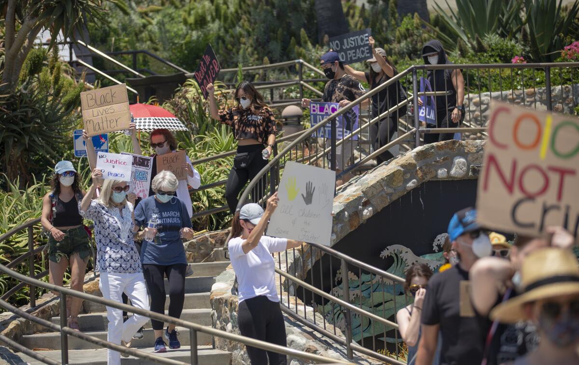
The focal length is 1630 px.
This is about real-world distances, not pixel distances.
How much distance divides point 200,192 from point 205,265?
12.9 ft

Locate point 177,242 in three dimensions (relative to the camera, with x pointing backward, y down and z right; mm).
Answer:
(-14867, 547, -1021)

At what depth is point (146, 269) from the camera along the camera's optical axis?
14781 mm

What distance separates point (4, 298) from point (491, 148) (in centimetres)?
1129

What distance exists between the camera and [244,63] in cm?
4266

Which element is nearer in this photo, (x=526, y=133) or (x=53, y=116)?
(x=526, y=133)

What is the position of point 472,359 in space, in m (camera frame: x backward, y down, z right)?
(-8.31, 0.90, 0.93)

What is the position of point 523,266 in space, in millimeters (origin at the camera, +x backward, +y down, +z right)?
(-6855, 353, 983)

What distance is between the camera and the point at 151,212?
583 inches

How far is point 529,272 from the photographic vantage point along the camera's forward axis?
22.1 ft

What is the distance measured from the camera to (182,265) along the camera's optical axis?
14953 millimetres

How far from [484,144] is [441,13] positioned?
52.7 feet

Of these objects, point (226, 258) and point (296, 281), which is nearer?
point (296, 281)

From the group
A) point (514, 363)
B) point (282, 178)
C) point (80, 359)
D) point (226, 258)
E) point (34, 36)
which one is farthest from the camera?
point (34, 36)

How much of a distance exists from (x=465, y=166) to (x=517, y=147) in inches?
494

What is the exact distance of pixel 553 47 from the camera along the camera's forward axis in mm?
28703

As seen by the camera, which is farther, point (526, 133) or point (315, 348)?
point (315, 348)

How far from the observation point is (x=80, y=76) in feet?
120

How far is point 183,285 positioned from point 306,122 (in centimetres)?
1598

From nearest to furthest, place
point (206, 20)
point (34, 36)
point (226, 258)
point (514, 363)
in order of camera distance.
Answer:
point (514, 363)
point (226, 258)
point (34, 36)
point (206, 20)

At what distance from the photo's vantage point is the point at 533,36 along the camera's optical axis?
28.4m

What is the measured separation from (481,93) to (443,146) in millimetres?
6799

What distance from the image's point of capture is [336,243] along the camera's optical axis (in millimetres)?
19016
